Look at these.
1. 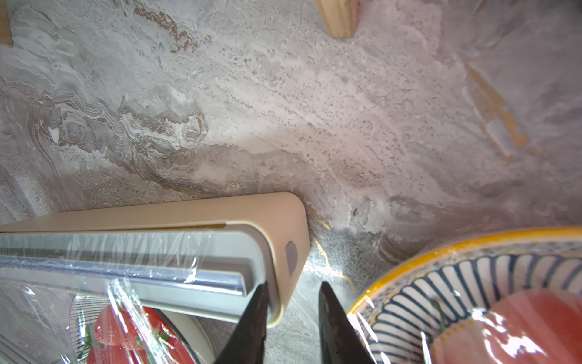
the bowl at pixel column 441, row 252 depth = 8.9 cm
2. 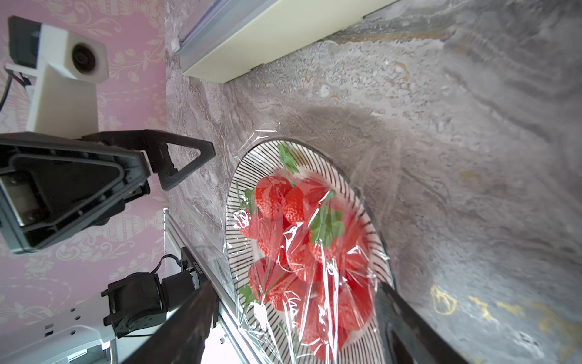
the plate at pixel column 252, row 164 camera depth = 20.7 cm
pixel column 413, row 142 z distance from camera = 13.4 cm
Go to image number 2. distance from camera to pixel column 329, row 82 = 17.7 cm
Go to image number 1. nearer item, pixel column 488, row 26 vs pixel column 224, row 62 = pixel column 488, row 26
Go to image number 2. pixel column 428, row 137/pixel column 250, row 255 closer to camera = pixel column 428, row 137
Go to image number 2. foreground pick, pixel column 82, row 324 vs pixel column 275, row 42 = pixel column 275, row 42
